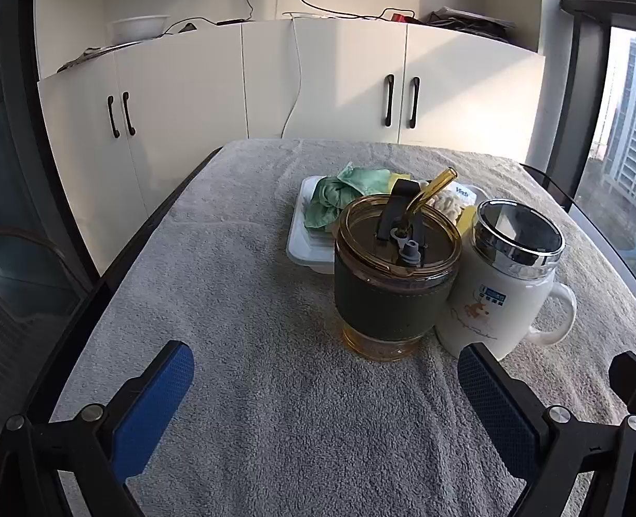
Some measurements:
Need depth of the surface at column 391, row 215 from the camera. 220 millimetres
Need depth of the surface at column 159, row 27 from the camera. 703 millimetres
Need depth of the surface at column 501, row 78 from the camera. 607 millimetres
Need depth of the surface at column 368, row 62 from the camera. 632 millimetres
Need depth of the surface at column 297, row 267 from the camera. 344 millimetres
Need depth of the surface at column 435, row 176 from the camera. 538 millimetres
